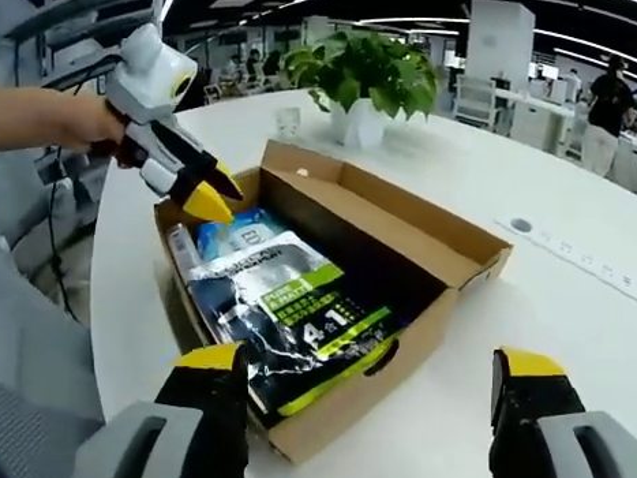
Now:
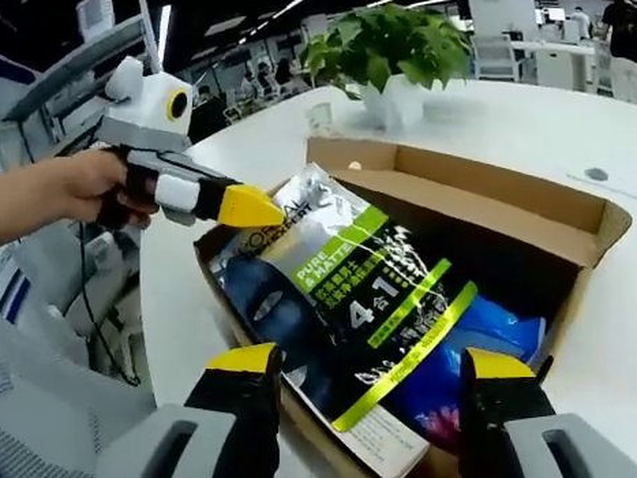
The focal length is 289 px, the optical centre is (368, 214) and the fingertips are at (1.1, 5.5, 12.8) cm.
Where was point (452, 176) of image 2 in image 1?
[383, 199]
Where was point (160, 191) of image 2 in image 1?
[145, 170]
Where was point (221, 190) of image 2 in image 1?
[192, 186]
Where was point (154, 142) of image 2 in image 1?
[152, 118]
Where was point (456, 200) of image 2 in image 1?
[376, 218]
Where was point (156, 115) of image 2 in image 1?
[162, 96]
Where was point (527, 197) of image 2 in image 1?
[440, 229]
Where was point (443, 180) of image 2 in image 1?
[375, 202]
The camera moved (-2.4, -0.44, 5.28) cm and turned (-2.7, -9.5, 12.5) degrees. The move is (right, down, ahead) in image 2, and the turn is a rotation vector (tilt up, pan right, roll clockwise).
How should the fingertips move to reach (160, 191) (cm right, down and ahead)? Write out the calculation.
Match in image 1: (145, 170)
Lens distortion: too large to triangulate
Depth ≈ 15.9 cm
Right of the camera ≈ -14.2 cm
Down from the camera ≈ -1.5 cm
From the fingertips = (right, down, depth) − fingertips = (-14.2, -1.5, 15.9) − (1.1, 5.5, 12.8) = (-15.3, -7.0, 3.1) cm
Is that point where the fingertips would close? no
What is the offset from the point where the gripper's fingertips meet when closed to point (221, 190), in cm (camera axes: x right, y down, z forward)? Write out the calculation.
Match in image 1: (192, 186)
Lens distortion: too large to triangulate
Depth ≈ 17.8 cm
Right of the camera ≈ -10.0 cm
Down from the camera ≈ -1.6 cm
From the fingertips = (right, down, depth) − fingertips = (-10.0, -1.6, 17.8) − (1.1, 5.5, 12.8) = (-11.1, -7.1, 5.0) cm
Is that point where the fingertips would close? no
